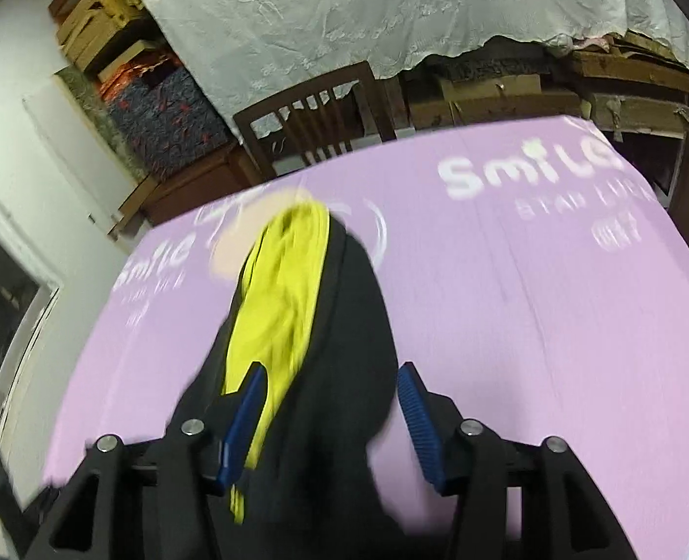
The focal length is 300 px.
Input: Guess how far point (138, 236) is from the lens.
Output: 1.188 m.
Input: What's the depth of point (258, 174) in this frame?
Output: 1.117 m.
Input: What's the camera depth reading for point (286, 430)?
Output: 0.171 m.
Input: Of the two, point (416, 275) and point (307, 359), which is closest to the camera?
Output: Point (307, 359).
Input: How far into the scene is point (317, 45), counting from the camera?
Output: 0.649 m.
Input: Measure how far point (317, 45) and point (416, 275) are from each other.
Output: 0.770 m.
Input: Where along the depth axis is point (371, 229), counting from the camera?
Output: 0.306 m.
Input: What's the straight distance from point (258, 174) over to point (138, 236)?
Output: 0.668 m.
